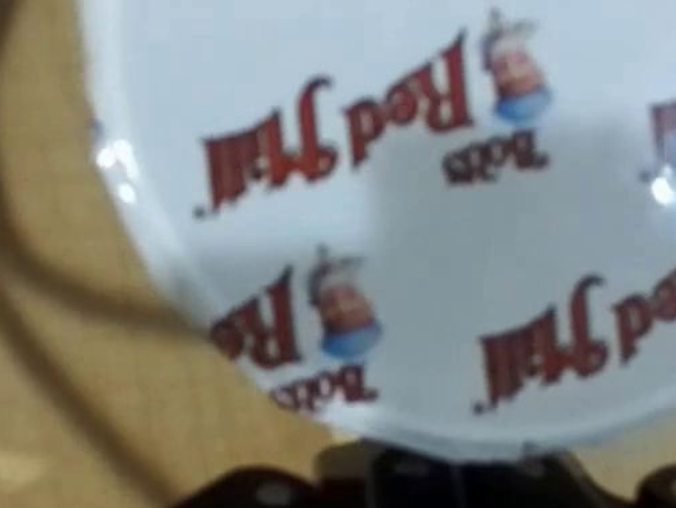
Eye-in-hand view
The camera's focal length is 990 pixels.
* **camera range to the point at <149, 95>:** 10.0 centimetres
* **the lid near <491, 150> depth:** 10.3 centimetres
* **Euclidean distance the lid near <491, 150> to the point at <512, 301>:** 1.6 centimetres
* **the point at <159, 161> camera distance:** 10.1 centimetres
* **the point at <22, 157> camera range:** 18.6 centimetres
* **measured distance the point at <159, 161> to the point at <172, 195>:** 0.4 centimetres
